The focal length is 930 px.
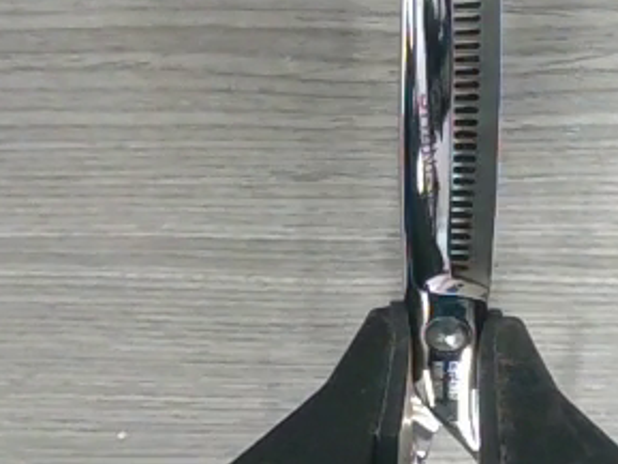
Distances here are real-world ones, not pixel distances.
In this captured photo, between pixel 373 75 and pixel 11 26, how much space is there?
2.74 inches

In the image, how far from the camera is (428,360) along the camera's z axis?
0.14 metres

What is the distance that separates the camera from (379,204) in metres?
0.19

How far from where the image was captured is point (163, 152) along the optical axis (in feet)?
0.64

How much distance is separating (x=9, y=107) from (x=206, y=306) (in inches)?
2.26

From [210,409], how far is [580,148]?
105 millimetres

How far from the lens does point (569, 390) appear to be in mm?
209

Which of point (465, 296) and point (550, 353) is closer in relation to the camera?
point (465, 296)

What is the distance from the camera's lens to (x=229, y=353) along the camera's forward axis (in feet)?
0.71

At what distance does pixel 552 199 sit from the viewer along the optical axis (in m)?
0.19

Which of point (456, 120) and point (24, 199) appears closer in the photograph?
point (456, 120)

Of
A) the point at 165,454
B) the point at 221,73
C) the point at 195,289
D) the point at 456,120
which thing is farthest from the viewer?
the point at 165,454

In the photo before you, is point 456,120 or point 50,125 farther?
point 50,125

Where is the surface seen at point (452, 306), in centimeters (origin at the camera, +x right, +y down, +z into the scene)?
(2.2, 1.1, 13.9)

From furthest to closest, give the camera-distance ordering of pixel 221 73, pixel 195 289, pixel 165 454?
pixel 165 454 → pixel 195 289 → pixel 221 73

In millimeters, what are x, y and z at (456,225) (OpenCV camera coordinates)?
(23, -1, 138)

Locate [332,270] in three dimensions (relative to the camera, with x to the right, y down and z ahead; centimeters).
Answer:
(0.6, 0.8, 20.2)

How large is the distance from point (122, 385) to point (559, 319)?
10.2 cm

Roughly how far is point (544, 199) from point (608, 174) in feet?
0.05

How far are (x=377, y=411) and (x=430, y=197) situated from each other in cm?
4.6

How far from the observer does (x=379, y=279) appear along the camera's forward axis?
20.2 cm

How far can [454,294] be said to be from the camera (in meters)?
0.14

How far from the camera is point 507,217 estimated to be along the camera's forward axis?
7.51 inches
